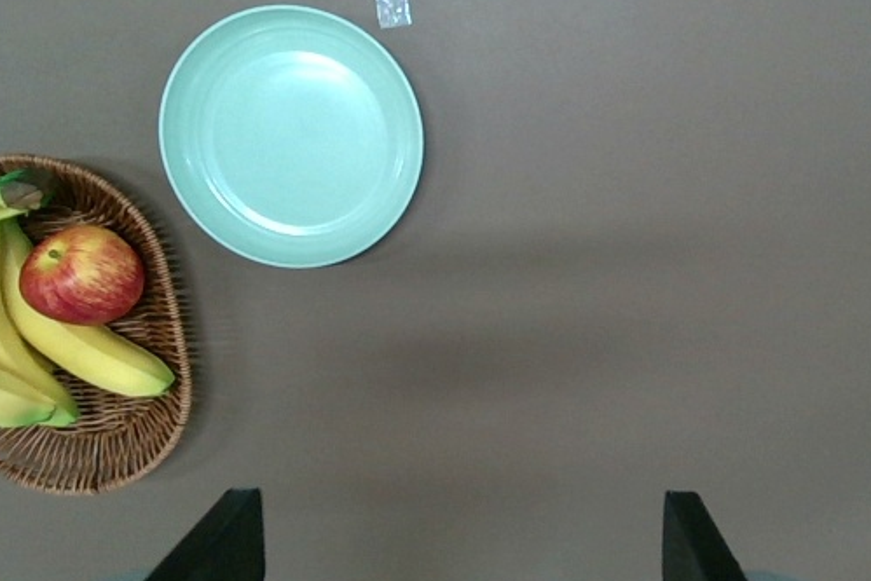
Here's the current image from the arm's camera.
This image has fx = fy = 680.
To make the centring error on the pale green plate seen at (290,135) worse, should the camera be rotated right or left?
a: right b: left
a

If the picture were mirrored horizontally, on which side of the apple seen at (81,274) would the small pale scrap seen at (393,6) show up, right or left?
a: right b: left
b

If your gaze crosses the photo side to side and lands on the apple seen at (81,274) earlier than the small pale scrap seen at (393,6), which edge is it heading toward, right or left?
a: right b: left
a

